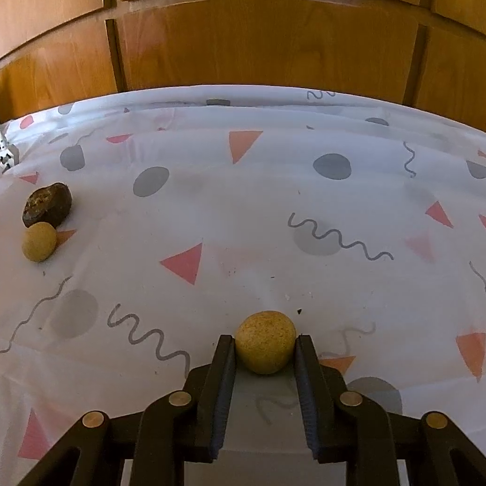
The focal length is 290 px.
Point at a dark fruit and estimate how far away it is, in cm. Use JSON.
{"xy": [50, 203], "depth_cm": 16.1}
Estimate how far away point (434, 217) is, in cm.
18.4
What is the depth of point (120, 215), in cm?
18.0
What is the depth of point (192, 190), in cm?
19.5
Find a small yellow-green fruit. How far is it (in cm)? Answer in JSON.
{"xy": [266, 336], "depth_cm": 11.2}
